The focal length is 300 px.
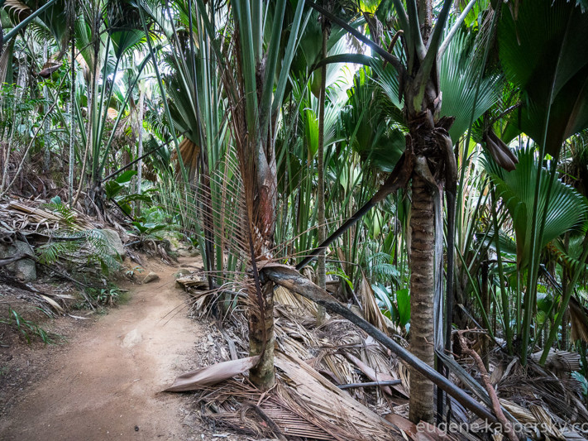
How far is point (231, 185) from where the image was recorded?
52.4 inches

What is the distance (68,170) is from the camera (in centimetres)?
566

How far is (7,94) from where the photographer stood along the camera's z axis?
357cm

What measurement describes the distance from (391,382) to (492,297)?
7.80ft

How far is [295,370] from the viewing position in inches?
72.3

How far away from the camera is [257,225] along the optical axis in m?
1.29

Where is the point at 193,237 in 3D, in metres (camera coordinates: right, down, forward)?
(-1.78, 0.30, 5.29)

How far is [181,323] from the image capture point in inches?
94.2

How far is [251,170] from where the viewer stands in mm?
1195

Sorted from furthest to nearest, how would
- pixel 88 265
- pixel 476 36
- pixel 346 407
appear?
pixel 88 265, pixel 476 36, pixel 346 407

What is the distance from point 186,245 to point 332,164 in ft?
12.2

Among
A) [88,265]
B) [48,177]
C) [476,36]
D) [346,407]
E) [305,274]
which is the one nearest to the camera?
[346,407]

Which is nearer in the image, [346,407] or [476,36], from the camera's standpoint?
[346,407]

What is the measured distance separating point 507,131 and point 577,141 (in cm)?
97

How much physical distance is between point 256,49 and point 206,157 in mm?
1136

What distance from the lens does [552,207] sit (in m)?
2.33

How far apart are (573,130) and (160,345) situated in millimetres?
3346

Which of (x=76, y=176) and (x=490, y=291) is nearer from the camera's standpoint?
(x=490, y=291)

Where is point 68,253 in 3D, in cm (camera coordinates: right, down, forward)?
(-221, 32, 288)

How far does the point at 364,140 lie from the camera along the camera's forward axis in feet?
10.9

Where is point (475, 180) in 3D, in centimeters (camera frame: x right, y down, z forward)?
(234, -51, 396)

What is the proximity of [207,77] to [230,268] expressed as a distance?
1511mm

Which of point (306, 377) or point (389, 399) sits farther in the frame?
point (389, 399)
